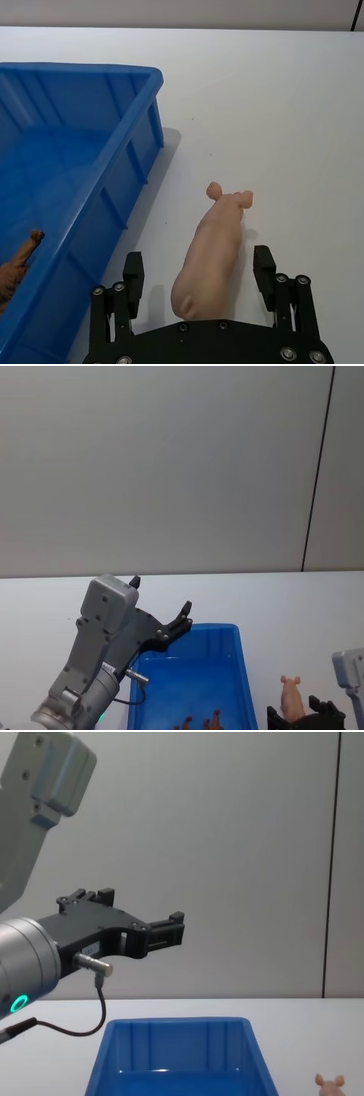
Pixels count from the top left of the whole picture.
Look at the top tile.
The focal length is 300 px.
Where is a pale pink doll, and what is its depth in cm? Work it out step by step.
Pixel: (214, 251)
Endpoints: (188, 247), (236, 260)
Span in the image = √((236 − 188)² + (260 − 247)²) = 50 px
Physical span ≈ 2.8 cm
Depth = focal length × physical span / span in the image = 300 × 2.8 / 50 = 16.8 cm
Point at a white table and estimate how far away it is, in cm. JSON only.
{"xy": [328, 114], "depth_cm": 30.1}
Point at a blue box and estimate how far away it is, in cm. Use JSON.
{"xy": [63, 70], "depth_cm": 27.0}
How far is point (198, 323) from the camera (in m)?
0.11
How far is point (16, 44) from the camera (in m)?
0.49
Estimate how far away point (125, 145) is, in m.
0.20
